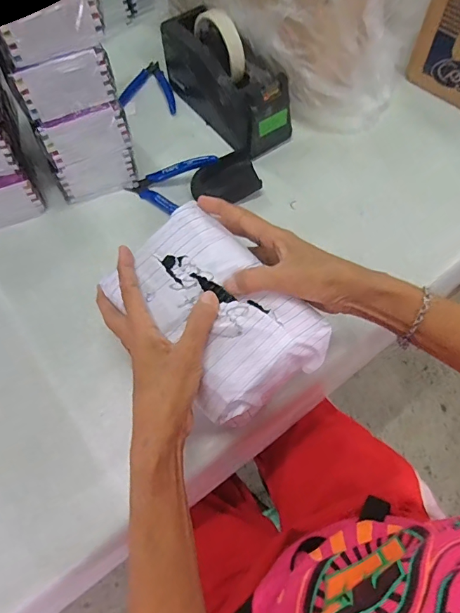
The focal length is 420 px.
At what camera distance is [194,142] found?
0.575 m

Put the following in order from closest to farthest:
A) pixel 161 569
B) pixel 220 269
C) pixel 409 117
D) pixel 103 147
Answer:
1. pixel 161 569
2. pixel 220 269
3. pixel 103 147
4. pixel 409 117

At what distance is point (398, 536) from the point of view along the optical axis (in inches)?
12.74

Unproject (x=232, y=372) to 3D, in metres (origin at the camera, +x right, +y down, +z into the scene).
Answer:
(0.002, 0.052, 0.334)

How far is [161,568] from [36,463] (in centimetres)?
18.3

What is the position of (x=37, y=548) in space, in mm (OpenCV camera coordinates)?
(-168, 211, 369)

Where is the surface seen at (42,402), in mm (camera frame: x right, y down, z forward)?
(-187, 96, 422)

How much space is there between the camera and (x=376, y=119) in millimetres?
573

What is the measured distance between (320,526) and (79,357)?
33.6 cm

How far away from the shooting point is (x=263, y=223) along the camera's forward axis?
14.89 inches

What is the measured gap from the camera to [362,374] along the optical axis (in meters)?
1.208

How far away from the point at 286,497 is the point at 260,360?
30.2cm

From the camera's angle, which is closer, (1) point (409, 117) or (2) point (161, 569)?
(2) point (161, 569)

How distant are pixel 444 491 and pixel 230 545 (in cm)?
80.6

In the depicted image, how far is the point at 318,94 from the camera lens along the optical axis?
0.553 meters

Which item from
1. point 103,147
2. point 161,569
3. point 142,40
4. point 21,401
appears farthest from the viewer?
point 142,40

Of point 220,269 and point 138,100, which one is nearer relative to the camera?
point 220,269

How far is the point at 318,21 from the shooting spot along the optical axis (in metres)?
0.478

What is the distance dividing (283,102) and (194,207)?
0.743 ft

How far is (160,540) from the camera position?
0.288 meters

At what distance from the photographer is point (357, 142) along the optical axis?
1.822 ft

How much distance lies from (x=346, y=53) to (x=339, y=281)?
0.360m

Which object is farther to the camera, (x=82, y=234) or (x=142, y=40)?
(x=142, y=40)
